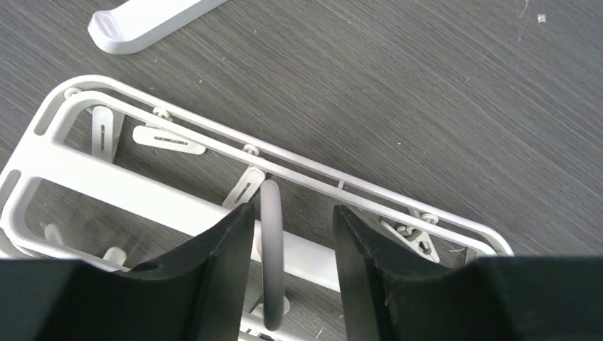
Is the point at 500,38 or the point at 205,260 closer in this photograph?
the point at 205,260

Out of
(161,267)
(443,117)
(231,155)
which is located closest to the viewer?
(161,267)

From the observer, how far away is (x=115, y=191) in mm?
204

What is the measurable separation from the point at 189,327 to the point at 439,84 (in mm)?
264

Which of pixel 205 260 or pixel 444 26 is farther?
pixel 444 26

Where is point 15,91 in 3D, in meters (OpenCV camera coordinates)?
(-0.240, -0.071, 0.259)

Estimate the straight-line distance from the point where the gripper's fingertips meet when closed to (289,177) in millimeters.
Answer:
89

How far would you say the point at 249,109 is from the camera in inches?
10.19

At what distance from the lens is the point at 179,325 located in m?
0.061

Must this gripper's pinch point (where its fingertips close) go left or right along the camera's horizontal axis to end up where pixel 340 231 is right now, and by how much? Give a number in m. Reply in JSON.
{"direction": "right", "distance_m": 0.021}

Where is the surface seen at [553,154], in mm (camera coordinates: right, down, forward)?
(216, -17, 257)

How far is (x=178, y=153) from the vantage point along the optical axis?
258 mm

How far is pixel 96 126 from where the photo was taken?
24.8 centimetres

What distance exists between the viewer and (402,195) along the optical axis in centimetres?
25.1

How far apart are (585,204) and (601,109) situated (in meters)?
0.081

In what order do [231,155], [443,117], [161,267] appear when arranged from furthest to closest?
[443,117], [231,155], [161,267]

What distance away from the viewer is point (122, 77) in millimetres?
259

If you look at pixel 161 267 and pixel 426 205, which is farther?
pixel 426 205

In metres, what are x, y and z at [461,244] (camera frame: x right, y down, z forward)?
(0.132, 0.056, 0.246)

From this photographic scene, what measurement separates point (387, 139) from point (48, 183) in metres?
0.289

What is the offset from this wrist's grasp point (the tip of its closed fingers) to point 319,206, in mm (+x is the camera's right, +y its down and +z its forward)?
(21, 9, 108)

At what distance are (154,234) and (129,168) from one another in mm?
60

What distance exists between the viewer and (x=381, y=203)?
0.256 m

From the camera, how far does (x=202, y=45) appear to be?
26.0 centimetres

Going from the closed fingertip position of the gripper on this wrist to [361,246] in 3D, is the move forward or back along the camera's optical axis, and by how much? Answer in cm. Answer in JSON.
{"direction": "back", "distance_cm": 5.8}

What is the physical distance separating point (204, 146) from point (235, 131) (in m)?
0.027

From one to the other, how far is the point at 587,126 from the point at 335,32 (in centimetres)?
22.6
